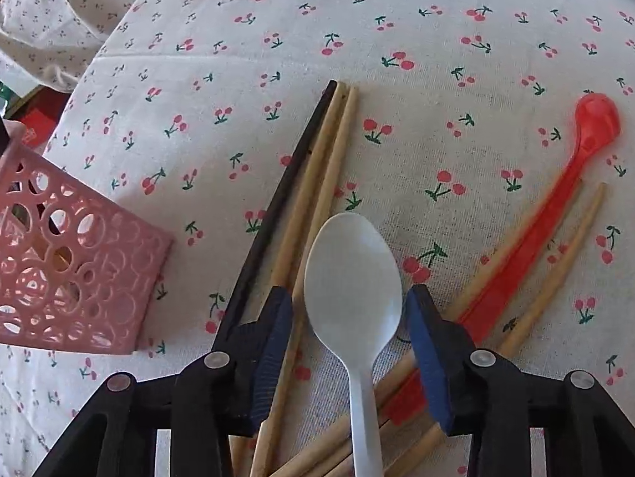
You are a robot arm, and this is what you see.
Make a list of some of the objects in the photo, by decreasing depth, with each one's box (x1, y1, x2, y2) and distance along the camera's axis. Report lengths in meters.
wooden chopstick: [230, 82, 348, 475], 0.137 m
red plastic spoon: [382, 93, 621, 425], 0.134 m

